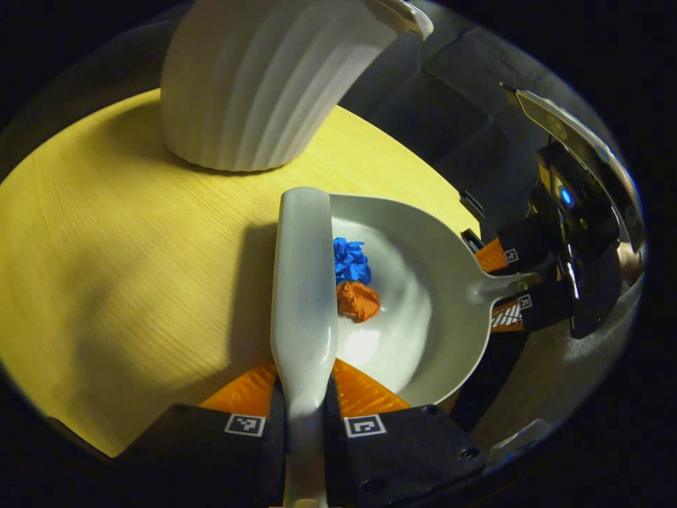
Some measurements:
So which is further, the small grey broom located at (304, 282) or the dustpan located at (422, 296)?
the dustpan
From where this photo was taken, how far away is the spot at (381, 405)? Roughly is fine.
8 cm
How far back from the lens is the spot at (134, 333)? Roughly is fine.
10 cm
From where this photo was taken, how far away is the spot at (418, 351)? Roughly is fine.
18 cm
